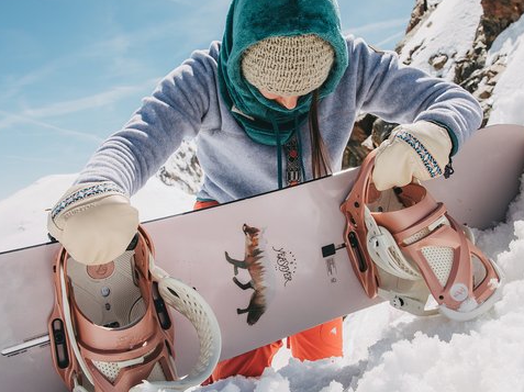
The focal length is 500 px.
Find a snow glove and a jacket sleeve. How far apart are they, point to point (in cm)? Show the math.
Snow glove: pixel (93, 222), depth ≈ 74.8 cm
Jacket sleeve: pixel (156, 127), depth ≈ 101.5 cm
Gap in the image plane ≈ 18.5 cm
Depth gap = 101.5 − 74.8 = 26.7 cm
Straight-line distance = √(gap in the image plane² + depth gap²) = √(18.5² + 26.7²) = 32.5 cm
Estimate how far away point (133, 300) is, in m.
0.935
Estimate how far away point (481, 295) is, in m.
0.840
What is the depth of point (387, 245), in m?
0.946
